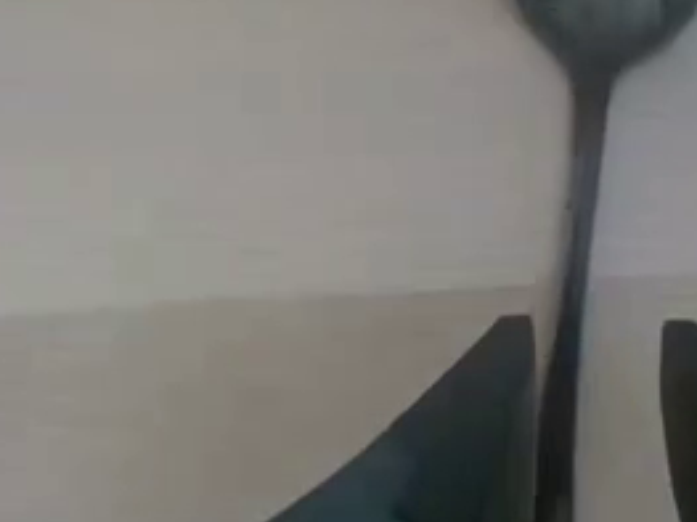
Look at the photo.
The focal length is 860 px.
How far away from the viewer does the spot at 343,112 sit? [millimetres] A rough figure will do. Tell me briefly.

In this image, the depth of the spot at 343,112 is roughly 158 millimetres.

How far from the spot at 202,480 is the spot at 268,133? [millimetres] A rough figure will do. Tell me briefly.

The Euclidean distance from the spot at 268,133 to the spot at 202,480 measures 60 millimetres.

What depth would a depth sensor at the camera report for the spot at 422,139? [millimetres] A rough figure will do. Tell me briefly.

From the lens, the spot at 422,139 is about 157 millimetres away.

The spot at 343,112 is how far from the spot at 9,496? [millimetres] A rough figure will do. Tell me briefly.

From the spot at 9,496 to the spot at 343,112 it is 83 millimetres.

